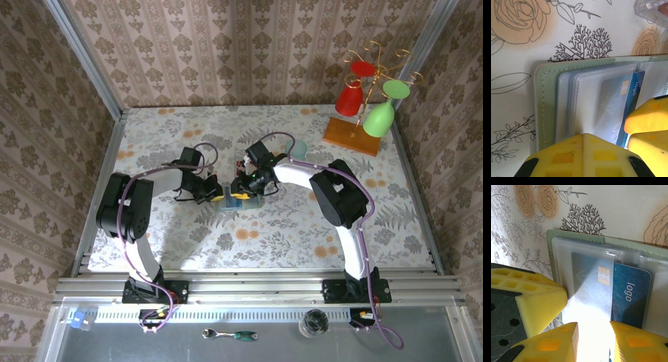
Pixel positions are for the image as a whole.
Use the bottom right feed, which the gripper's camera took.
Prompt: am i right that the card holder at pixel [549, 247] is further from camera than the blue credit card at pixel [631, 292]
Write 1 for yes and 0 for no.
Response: 1

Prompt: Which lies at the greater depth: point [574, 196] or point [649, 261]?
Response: Point [574, 196], it's more distant.

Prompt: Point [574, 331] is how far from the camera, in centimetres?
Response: About 7.9 cm.

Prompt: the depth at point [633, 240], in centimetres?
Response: Roughly 7.4 cm.

